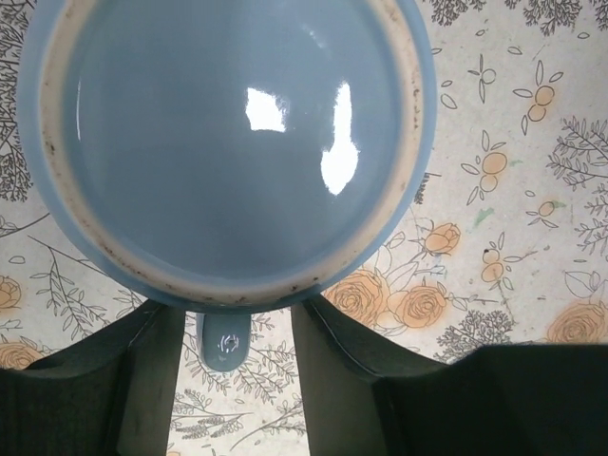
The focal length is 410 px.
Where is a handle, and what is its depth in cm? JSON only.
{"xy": [222, 330], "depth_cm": 12.5}
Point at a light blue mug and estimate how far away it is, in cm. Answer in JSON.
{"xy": [225, 119], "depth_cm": 9.7}
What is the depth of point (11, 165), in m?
0.17
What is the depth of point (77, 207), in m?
0.10
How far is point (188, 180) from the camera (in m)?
0.10
